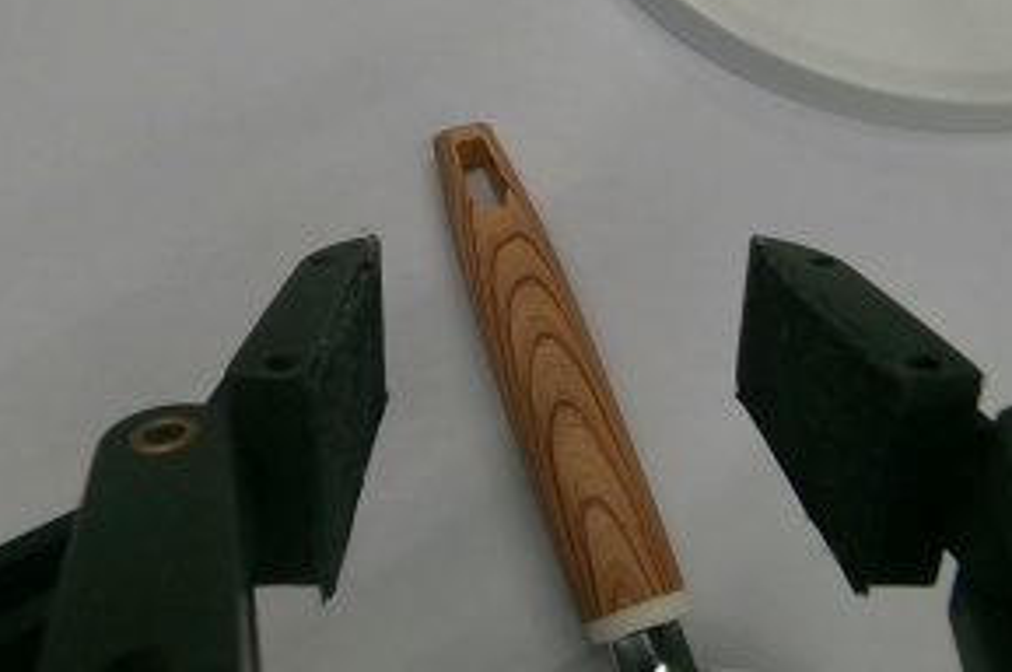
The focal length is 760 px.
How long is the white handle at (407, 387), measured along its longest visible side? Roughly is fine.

I can't spot any white handle.

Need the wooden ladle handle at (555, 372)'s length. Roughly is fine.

Roughly 12 cm.

